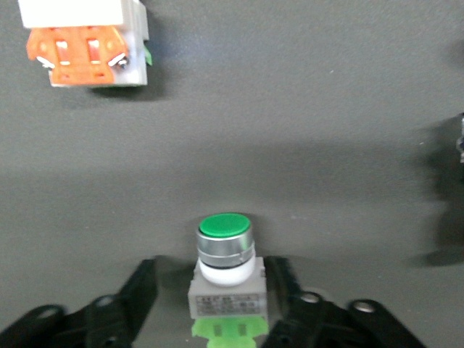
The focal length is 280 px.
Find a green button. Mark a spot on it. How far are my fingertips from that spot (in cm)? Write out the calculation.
Where the fingertips would meet: at (216, 283), depth ≈ 16.4 cm
Green button: at (226, 225), depth ≈ 13.7 cm
Forward = object depth - fingertip depth = 13.7 - 16.4 = -2.7 cm
Right of the fingertips ≈ 0.7 cm
Down from the fingertips ≈ -3.9 cm
Total distance = √(forward² + right² + down²) = √((-2.7)² + 0.7² + (-3.9)²) = 4.8 cm
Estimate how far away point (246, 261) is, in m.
0.134
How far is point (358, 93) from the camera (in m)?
0.131
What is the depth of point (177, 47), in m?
0.128
